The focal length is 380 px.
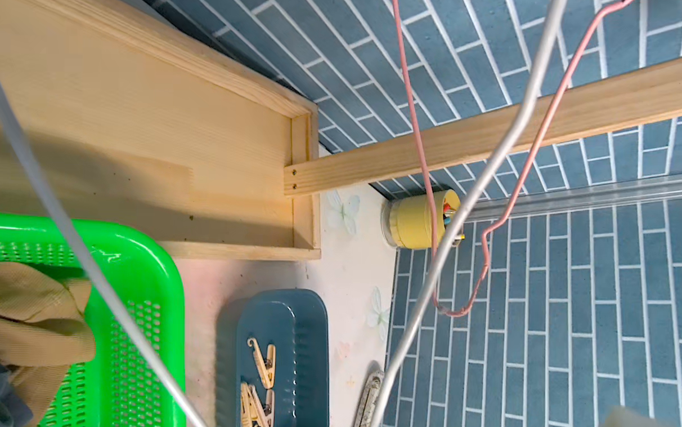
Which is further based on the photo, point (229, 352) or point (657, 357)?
point (657, 357)

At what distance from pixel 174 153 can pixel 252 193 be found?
11.6 centimetres

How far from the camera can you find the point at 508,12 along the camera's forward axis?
42.4cm

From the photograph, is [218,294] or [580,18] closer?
[580,18]

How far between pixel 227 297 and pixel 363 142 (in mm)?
355

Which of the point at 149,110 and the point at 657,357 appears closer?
the point at 149,110

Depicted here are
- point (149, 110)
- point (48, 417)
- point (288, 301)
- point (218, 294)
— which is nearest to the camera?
point (48, 417)

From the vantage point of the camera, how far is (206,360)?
50.5 centimetres

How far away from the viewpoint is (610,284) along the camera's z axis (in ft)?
2.10

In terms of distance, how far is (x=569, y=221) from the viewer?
727mm

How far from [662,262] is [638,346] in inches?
5.86

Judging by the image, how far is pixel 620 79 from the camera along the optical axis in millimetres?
342

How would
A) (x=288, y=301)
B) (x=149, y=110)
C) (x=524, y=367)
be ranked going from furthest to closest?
(x=524, y=367), (x=288, y=301), (x=149, y=110)

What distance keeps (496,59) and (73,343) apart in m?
0.54

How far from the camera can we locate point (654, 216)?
24.97 inches

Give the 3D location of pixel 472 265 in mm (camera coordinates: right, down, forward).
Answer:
(304, 115, 826)

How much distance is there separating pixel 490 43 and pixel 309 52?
0.24 meters

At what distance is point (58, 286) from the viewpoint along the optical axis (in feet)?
1.22

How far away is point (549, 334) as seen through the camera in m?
0.68

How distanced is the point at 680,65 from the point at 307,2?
39.3cm

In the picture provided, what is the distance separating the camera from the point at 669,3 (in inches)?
14.50

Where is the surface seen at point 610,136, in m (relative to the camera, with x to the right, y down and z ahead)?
(0.433, -0.116, 0.563)

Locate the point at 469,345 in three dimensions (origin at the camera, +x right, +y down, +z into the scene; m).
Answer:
(0.280, 0.270, 0.770)
